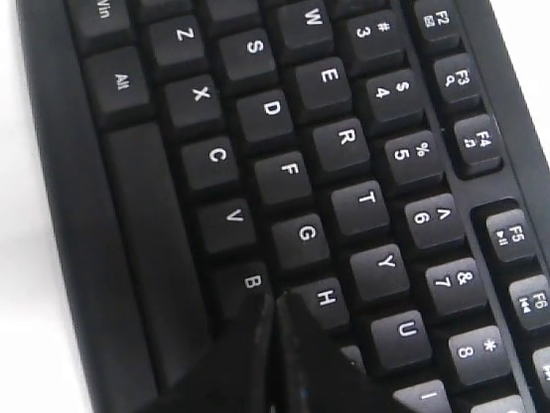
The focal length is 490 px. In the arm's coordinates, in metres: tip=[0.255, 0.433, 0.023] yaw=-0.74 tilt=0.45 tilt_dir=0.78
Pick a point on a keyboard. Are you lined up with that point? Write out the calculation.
Keyboard: pixel (339, 153)
Where the gripper would land: (271, 345)
Offset right in the image ≈ 0.019 m
Offset up in the image ≈ 0.055 m
Image right, in the arm's axes = (cos(yaw), sin(yaw)) = (cos(-0.74), sin(-0.74)) = (0.738, -0.674)
Image up, in the arm's axes = (-sin(yaw), cos(yaw)) = (0.674, 0.738)
Move = offset right × image right + offset up × image up = 0.019 × (0.738, -0.674) + 0.055 × (0.674, 0.738) = (0.051, 0.028) m
Goal = tip + move = (0.255, 0.433) + (0.051, 0.028) = (0.306, 0.461) m
Distance to move = √(0.051² + 0.028²) = 0.058 m
Lined up (within 0.02 m)? 0.058 ≥ 0.02, so no
